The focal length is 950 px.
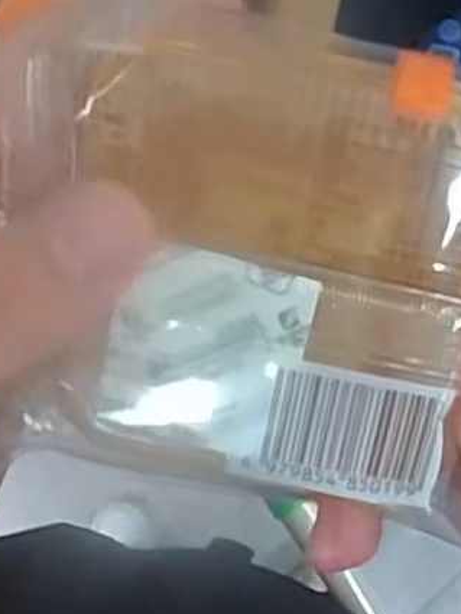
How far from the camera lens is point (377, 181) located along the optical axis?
16.8 cm

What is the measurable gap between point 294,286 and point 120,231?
0.104ft

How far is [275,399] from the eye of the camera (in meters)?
0.17

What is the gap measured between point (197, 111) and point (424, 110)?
0.04 m

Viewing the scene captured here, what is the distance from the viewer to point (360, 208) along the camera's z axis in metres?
0.17

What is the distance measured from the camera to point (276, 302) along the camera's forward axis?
0.17m

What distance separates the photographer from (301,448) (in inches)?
6.87

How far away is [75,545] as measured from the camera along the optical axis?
0.53 m

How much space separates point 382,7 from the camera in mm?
1880

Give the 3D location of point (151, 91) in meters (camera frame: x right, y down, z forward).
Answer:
(-0.013, -0.036, 0.171)

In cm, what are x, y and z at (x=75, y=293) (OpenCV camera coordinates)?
(-2.6, -0.2, 16.4)

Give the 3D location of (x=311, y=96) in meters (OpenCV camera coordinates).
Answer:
(0.014, -0.036, 0.169)

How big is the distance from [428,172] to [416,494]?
2.35 inches

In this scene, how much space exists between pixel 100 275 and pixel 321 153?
0.142ft

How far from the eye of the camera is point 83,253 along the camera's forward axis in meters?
0.16

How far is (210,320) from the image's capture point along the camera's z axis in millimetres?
174
